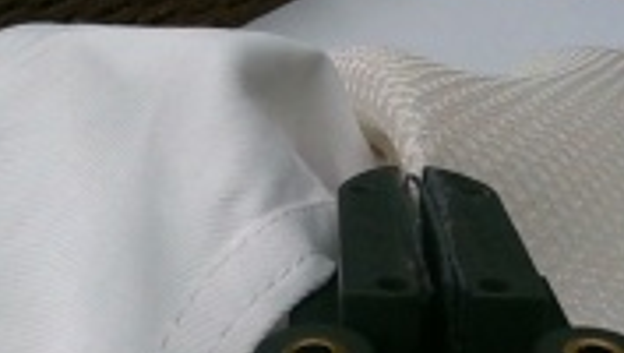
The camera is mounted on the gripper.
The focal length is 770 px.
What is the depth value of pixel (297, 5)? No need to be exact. About 0.46 m.
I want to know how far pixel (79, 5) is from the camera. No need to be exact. About 0.37 m.
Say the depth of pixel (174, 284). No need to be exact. About 0.10 m.
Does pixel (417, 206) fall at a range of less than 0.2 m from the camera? Yes.
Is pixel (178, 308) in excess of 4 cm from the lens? Yes.
